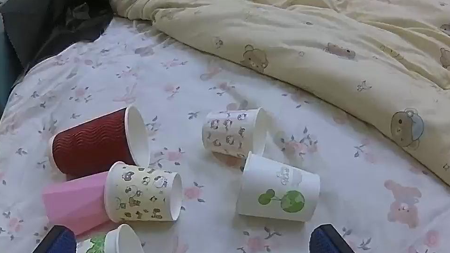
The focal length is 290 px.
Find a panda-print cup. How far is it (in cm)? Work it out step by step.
Location: (137, 192)
Edges: (143, 167), (143, 220)
Apparent span = 220 - 167 = 53 px
Real span ≈ 5.6 cm
Distance = focal length × real span / apparent span = 290 × 5.6 / 53 = 30.6 cm
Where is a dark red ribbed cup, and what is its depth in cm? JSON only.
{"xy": [83, 150], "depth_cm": 34.8}
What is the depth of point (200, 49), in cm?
60.2
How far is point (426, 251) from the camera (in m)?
0.21
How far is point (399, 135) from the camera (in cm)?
30.8
